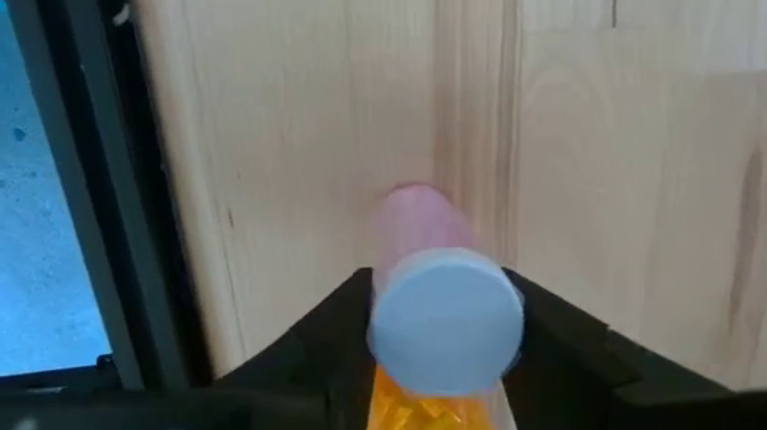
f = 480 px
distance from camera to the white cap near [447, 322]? Roughly 3.1in
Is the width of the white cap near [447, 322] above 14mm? Yes
